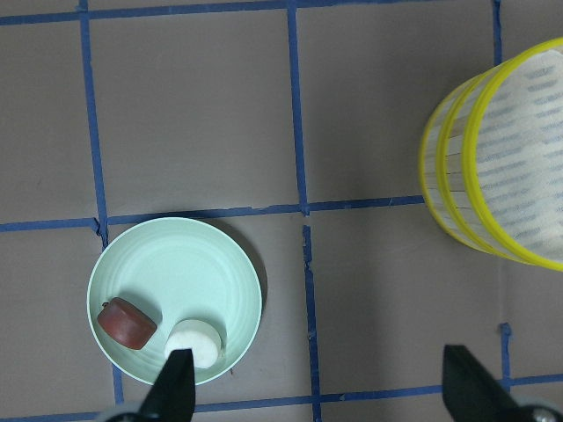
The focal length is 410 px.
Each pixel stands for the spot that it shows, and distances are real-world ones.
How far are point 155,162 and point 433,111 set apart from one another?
338 millimetres

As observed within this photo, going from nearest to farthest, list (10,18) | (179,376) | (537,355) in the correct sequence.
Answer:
(179,376)
(10,18)
(537,355)

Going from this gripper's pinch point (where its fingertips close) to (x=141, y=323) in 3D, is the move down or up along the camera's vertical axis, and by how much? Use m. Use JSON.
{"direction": "down", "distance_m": 0.067}

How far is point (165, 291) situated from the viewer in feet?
1.615

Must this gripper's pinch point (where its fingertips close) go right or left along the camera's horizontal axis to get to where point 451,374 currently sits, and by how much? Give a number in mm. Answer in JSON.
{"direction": "right", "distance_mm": 45}

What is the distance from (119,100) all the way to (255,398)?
39.7cm

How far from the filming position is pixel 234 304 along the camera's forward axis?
494 millimetres

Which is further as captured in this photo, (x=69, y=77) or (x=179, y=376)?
(x=69, y=77)

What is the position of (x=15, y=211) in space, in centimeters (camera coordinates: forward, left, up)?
(48.3, 31.9, 0.1)

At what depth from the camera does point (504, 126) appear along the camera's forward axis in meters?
0.402

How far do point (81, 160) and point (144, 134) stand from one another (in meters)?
0.081

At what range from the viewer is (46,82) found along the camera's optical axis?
1.562 feet

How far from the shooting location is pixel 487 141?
40.1cm

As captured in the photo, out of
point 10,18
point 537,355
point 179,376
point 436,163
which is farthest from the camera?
point 537,355

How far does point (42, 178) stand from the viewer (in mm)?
482

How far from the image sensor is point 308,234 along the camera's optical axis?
495 millimetres

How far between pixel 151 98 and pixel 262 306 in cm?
28.2

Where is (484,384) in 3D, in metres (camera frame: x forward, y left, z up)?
(0.120, -0.059, -0.051)

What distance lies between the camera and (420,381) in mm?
508

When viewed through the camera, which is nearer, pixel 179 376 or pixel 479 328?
pixel 179 376

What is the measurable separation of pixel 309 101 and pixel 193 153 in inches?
5.96

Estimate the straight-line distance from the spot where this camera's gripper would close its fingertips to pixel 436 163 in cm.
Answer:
33.2

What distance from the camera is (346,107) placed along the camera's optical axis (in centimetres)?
48.7

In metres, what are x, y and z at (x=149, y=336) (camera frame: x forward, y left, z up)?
(0.469, 0.154, -0.142)

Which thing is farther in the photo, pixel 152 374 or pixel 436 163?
pixel 152 374

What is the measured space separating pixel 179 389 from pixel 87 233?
414mm

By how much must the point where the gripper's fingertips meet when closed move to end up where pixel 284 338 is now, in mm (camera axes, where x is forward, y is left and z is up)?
(342, 12, -98)
